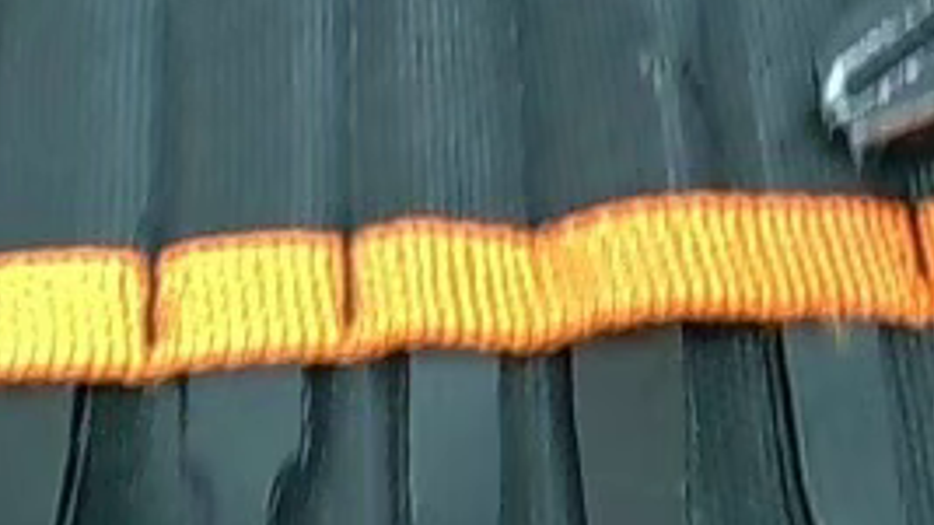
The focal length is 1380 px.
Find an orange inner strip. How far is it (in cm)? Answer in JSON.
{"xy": [281, 292], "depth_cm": 10.6}
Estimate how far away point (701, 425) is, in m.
0.108
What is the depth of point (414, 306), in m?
0.106
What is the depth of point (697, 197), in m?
0.109
